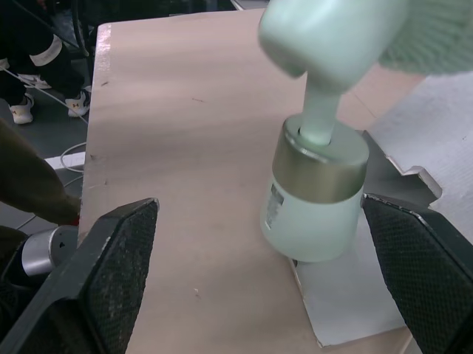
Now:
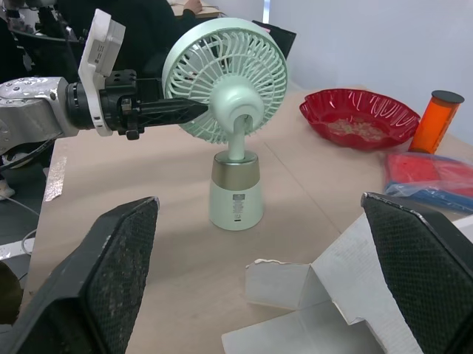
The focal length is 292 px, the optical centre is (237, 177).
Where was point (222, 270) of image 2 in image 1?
[266, 151]
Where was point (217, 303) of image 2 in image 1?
[261, 176]
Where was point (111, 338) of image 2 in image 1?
on the gripper
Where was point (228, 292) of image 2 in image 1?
[270, 169]
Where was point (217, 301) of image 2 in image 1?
[261, 175]
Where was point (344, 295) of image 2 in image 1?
[396, 151]
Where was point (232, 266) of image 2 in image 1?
[275, 149]
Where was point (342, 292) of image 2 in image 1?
[395, 149]
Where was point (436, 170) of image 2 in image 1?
out of view
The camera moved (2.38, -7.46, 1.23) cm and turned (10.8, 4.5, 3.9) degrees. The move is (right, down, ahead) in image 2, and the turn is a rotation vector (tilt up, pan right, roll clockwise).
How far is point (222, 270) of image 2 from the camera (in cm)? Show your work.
Same point in image 1: (266, 151)
Lens distortion: small
With the camera's turn undone = (266, 151) rotated by (-10.8, -4.5, -3.9) degrees = (243, 205)
Disparity in y = 205 - 270 = -65 px
Pixels from centre = 205 - 177 = 28 px
Depth = (focal length · move down - pixels from centre · move ahead) / disparity = (292 · (-7.46) - 28 · 1.23) / (-65) = (-2178.32 - 34.44) / (-65) = -2212.76 / (-65) = 34.0 cm
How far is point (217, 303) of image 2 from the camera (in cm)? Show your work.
Same point in image 1: (261, 176)
Lens distortion: small
With the camera's turn undone = (261, 176) rotated by (-10.8, -4.5, -3.9) degrees = (240, 231)
Disparity in y = 231 - 303 = -72 px
Pixels from centre = 231 - 177 = 54 px
Depth = (focal length · move down - pixels from centre · move ahead) / disparity = (292 · (-7.46) - 54 · 1.23) / (-72) = (-2178.32 - 66.42) / (-72) = -2244.74 / (-72) = 31.2 cm
